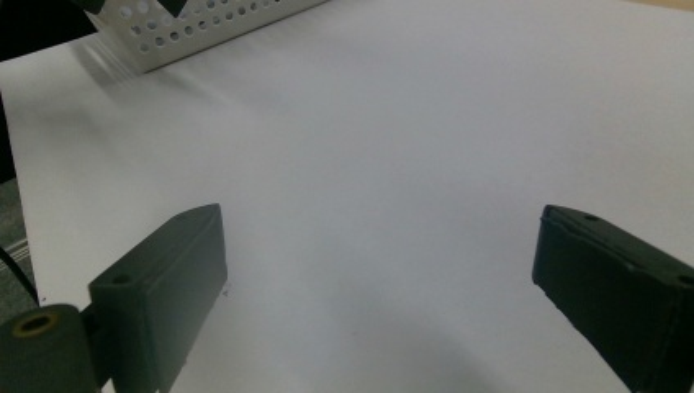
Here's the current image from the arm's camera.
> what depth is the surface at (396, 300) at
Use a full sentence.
Seen from the camera, the surface at (396, 300) lies at a depth of 153 millimetres.
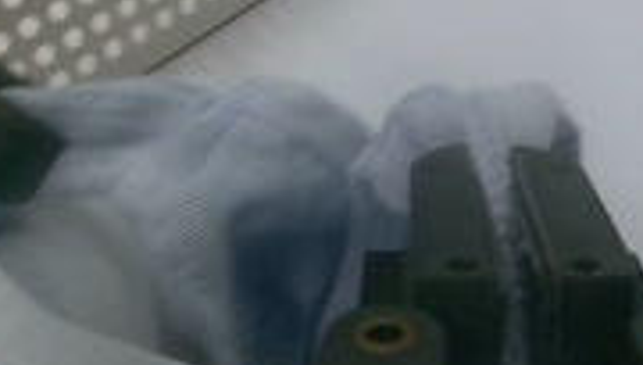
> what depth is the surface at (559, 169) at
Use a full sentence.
Seen from the camera, the surface at (559, 169) lies at a depth of 103 millimetres.
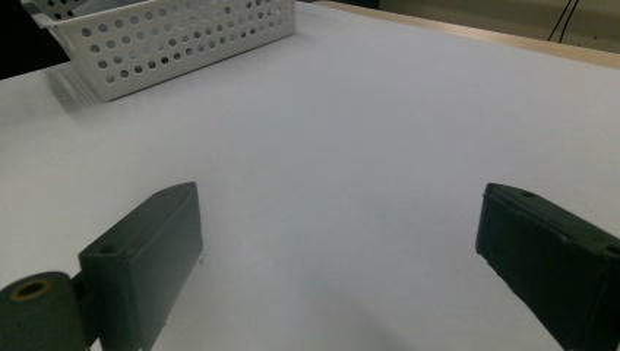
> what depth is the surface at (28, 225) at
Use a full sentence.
Seen from the camera, the surface at (28, 225) lies at a depth of 212 millimetres.
